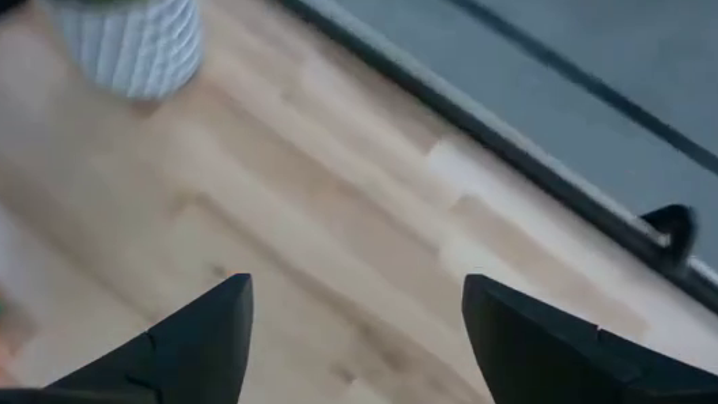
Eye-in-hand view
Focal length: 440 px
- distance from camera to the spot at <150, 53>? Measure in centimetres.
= 39.1
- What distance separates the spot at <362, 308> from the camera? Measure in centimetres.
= 41.3
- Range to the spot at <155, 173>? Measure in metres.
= 0.421
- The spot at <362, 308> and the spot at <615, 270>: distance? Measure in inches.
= 10.7
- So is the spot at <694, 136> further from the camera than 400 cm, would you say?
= Nope
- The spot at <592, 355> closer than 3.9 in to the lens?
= Yep
